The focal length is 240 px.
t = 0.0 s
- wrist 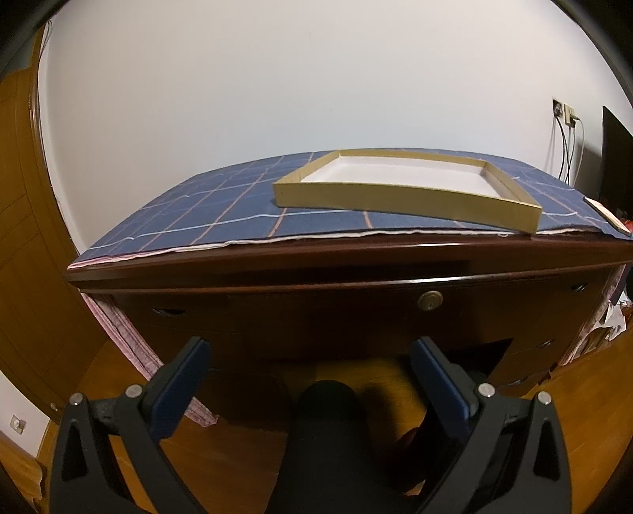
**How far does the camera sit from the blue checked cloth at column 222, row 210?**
0.321 m

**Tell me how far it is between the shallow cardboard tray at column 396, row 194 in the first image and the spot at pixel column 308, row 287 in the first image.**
0.124 m

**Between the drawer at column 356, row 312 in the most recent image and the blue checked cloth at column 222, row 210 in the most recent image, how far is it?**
0.225 m

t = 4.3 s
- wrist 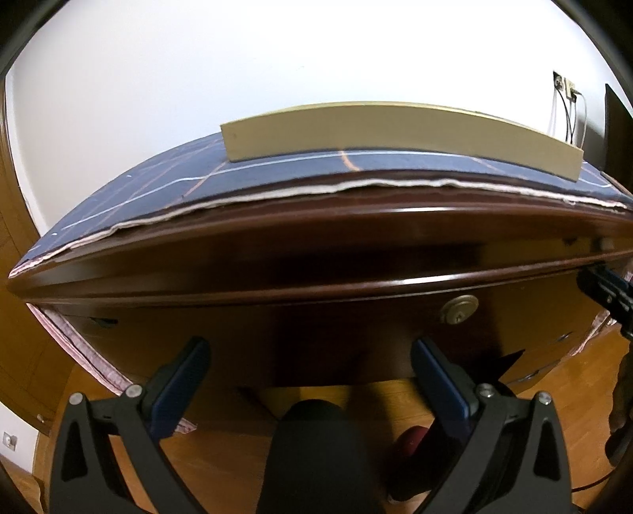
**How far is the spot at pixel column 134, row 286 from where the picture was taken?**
0.124 m

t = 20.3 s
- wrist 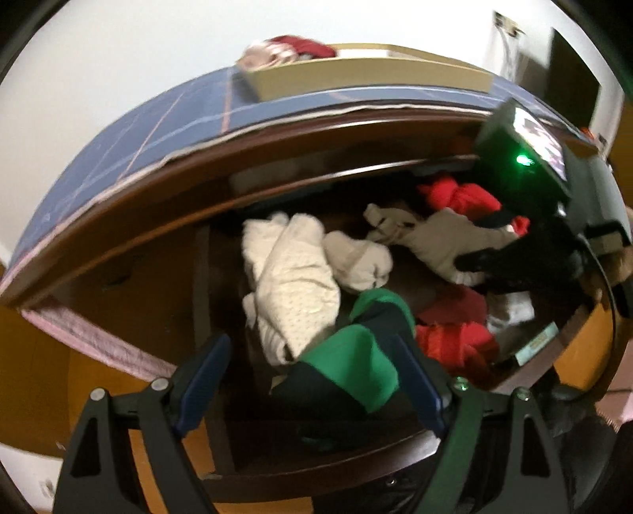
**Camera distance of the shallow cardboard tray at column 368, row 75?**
0.164 m

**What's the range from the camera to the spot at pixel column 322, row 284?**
0.175 m

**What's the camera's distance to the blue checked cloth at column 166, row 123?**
0.182 m

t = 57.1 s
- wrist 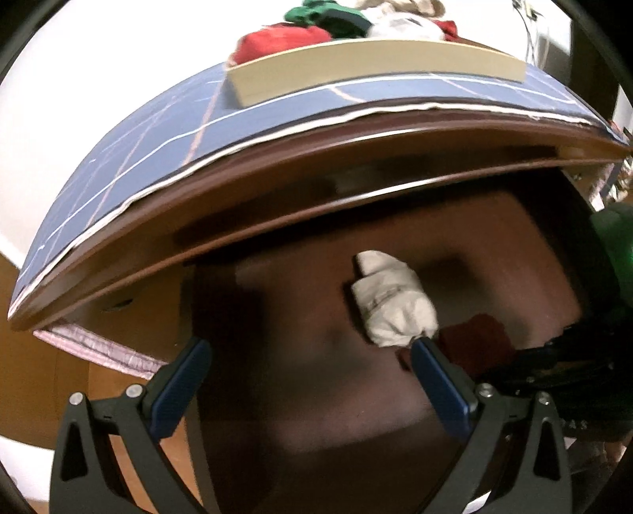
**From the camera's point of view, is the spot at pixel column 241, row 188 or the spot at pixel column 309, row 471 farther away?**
the spot at pixel column 309, row 471

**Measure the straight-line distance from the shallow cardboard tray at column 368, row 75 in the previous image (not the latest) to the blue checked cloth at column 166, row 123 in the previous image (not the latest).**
0.198 m

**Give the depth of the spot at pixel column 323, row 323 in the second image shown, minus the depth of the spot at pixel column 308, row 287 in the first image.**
-0.102 m

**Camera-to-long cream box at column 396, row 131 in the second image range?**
0.138 m

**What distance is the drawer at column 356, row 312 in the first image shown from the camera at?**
0.255 m

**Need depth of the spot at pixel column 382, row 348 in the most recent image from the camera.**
0.183 m

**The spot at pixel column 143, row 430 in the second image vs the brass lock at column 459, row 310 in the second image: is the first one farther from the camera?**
no

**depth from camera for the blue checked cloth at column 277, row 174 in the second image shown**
0.115 m

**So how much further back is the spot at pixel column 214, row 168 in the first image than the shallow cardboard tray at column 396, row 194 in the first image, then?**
0.485 m

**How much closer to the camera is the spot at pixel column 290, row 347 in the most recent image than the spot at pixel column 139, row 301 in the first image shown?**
0.139 m

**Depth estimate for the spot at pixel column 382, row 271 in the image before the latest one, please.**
0.208 m

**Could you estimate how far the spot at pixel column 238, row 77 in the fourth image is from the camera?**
0.110 m

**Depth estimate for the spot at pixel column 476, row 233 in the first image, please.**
0.187 m

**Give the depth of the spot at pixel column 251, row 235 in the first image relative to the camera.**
0.232 m

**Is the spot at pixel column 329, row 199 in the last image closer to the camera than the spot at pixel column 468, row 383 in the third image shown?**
no

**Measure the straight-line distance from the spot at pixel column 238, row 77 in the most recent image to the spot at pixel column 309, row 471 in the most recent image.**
0.281 m

